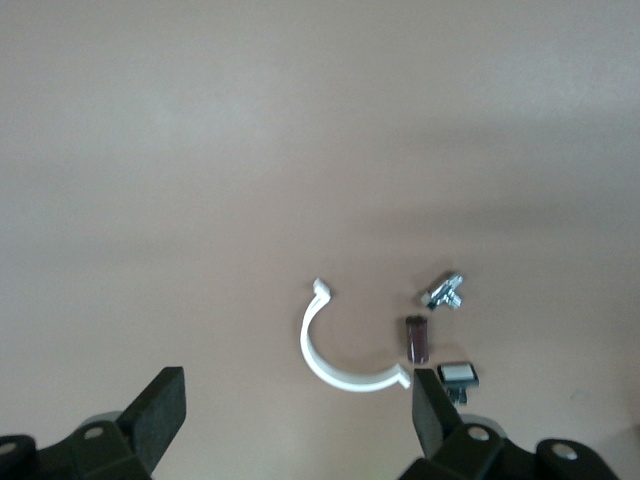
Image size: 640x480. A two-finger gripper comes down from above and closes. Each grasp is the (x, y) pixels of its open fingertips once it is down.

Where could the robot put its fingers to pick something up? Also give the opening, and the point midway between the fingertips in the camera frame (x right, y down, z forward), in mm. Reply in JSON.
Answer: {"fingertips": [[399, 339], [433, 336]], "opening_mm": 48, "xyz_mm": [130, 131, 541]}

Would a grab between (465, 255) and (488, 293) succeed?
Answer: No

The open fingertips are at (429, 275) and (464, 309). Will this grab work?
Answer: Yes

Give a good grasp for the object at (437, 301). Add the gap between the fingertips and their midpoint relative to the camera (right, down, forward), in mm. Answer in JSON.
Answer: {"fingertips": [[431, 278], [460, 308]], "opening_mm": 61, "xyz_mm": [165, 66, 520]}

